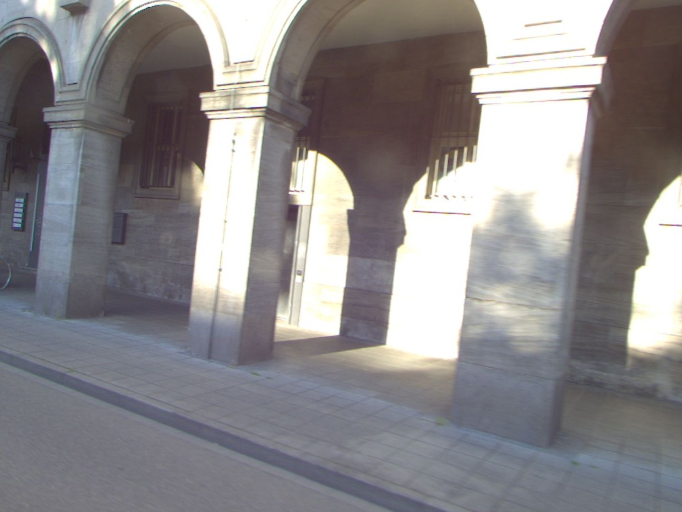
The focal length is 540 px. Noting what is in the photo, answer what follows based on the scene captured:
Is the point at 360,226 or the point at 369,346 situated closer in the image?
the point at 369,346

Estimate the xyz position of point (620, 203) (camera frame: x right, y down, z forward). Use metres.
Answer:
(3.93, -0.71, 7.76)

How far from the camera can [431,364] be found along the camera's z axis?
8.12 m

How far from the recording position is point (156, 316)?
32.1 feet

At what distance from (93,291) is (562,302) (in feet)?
23.8

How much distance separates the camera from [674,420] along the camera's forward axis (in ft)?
20.9

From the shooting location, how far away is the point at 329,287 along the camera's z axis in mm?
10074

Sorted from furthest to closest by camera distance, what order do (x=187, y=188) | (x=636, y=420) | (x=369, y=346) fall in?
(x=187, y=188) > (x=369, y=346) > (x=636, y=420)

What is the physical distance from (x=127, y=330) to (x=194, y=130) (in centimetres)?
539

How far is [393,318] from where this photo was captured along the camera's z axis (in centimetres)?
939

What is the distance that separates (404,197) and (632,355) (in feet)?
13.7

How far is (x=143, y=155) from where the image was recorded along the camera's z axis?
1284 centimetres

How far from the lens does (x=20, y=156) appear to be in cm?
1555

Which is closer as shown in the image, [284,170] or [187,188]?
[284,170]

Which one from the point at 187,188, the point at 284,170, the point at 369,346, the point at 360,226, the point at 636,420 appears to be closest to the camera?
the point at 636,420

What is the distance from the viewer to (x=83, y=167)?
8.58 metres

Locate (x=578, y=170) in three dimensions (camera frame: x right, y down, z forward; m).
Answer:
(2.08, -0.72, 4.83)

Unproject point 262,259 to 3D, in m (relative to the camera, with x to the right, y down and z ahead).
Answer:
(-1.00, 0.05, 6.88)

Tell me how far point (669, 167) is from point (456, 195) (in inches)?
120

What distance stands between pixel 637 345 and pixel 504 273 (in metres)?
3.66

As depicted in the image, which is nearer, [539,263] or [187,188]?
[539,263]

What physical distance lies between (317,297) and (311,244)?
0.98 meters

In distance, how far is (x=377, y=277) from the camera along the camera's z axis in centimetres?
960
